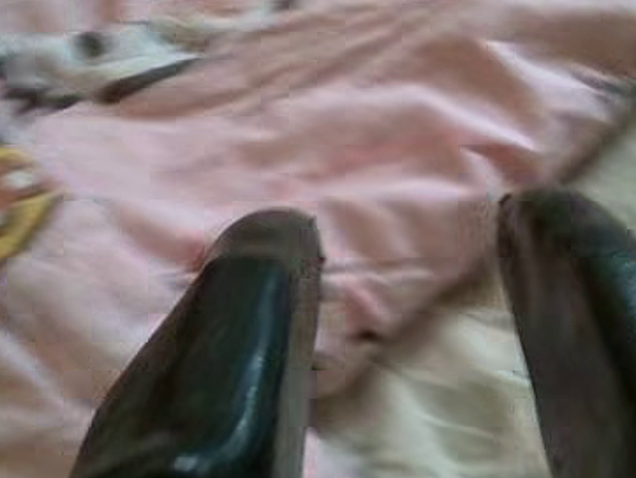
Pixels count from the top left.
Tell me how far into the scene the spot at (81,71) sits, measured from the camera. [m] Digits only.
=> 0.403
Tell me how far into the scene the spot at (11,399) sits, measured from the camera. [m] Digits only.
=> 0.227
Tell me how far into the scene the spot at (150,110) sits, measured from the camera. [m] Digits only.
=> 0.381
Tell me how far into the scene the spot at (612,267) sits, measured from the camera. [m] Digits only.
=> 0.068
Tell me how far into the scene the spot at (404,83) sits, measured from the camera. [m] Digits only.
=> 0.341
Tell me how far into the scene the spot at (569,124) sits, measured from the camera. [m] Digits only.
=> 0.324
How far would I have to move to get from the spot at (631,110) to the spot at (81,71) in a straight line? [m] Digits only.
=> 0.304
